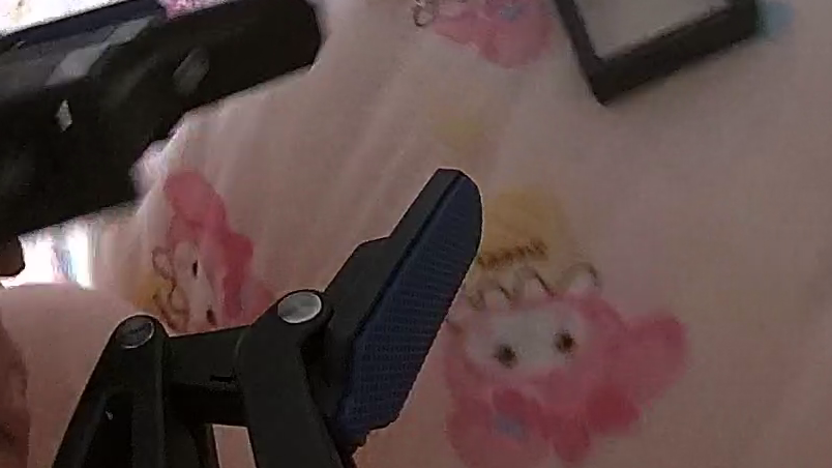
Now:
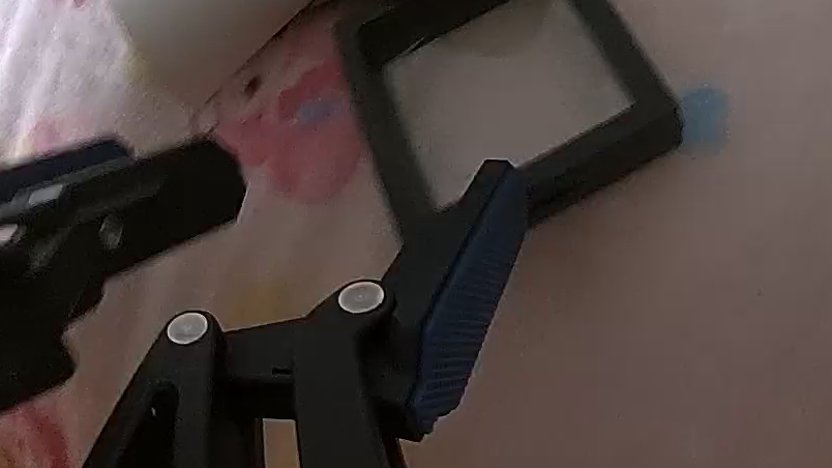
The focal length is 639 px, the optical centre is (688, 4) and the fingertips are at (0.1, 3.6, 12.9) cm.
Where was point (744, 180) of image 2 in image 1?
[799, 57]
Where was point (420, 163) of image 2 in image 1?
[591, 40]
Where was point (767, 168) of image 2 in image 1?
[814, 51]
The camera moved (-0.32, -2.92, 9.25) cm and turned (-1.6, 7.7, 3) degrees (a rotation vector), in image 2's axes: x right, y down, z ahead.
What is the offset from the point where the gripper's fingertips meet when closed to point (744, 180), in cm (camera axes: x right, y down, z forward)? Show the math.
Match in image 1: (799, 57)
Lens distortion: small
Without the rotation = (799, 57) rotated by (1.6, -7.7, -3) degrees = (714, 35)
Parallax in y = 35 - 180 = -145 px
Pixels from centre = 35 - 4 = 31 px
Depth = (focal length × move down - pixels from centre × move ahead) / parallax = (639 × (-2.92) - 31 × 9.25) / (-145) = (-1865.88 - 286.75) / (-145) = -2152.63 / (-145) = 14.8 cm
Right of the camera = (x - centre x) × depth / focal length = (744 - 688) × 14.8 / 639 = 1.3 cm
Down from the camera = (y - centre y) × depth / focal length = (180 - 4) × 14.8 / 639 = 4.1 cm
From the fingertips = (right, down, depth) - fingertips = (1.3, 4.1, 14.8) - (0.1, 3.6, 12.9) = (1.2, 0.5, 1.9) cm
If I closed now, would that point be between the fingertips? no
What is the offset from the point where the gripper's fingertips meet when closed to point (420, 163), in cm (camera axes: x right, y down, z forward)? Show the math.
Match in image 1: (591, 40)
Lens distortion: too large to triangulate
Depth by eye ≈ 14.4 cm
Right of the camera ≈ -6.6 cm
Down from the camera ≈ 3.9 cm
From the fingertips = (right, down, depth) - fingertips = (-6.6, 3.9, 14.4) - (0.1, 3.6, 12.9) = (-6.7, 0.3, 1.5) cm
If I closed now, would that point be between the fingertips? no
